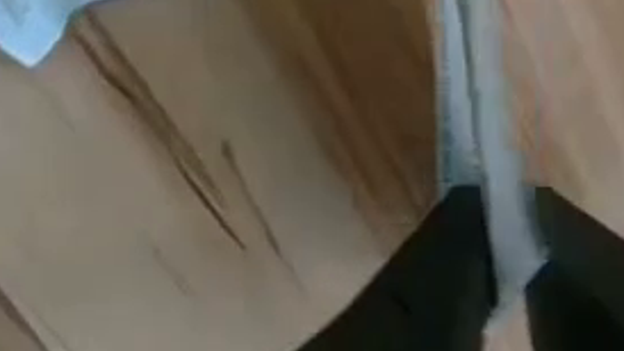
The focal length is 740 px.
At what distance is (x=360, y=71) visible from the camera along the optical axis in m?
0.099

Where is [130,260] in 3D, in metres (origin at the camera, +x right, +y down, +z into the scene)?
(-0.026, 0.012, 0.117)

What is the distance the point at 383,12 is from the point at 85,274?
0.198 ft

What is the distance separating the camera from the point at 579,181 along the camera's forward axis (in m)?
0.101

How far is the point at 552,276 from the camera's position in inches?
3.16

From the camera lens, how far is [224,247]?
114mm

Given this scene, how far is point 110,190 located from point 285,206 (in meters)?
0.025

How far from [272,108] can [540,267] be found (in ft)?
0.137

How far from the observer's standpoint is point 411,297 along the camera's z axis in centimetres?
7.2

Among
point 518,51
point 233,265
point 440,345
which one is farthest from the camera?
point 233,265

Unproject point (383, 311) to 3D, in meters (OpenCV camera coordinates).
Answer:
(0.007, 0.012, 0.070)

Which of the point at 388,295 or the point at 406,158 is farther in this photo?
the point at 406,158

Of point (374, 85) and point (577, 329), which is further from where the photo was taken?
point (374, 85)

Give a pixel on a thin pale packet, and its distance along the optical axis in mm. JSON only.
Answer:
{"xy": [449, 19], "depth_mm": 94}

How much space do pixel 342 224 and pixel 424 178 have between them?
0.014 m

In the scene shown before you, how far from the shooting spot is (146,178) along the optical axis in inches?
4.36

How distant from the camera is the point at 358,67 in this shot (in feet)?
0.323

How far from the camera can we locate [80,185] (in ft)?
0.370
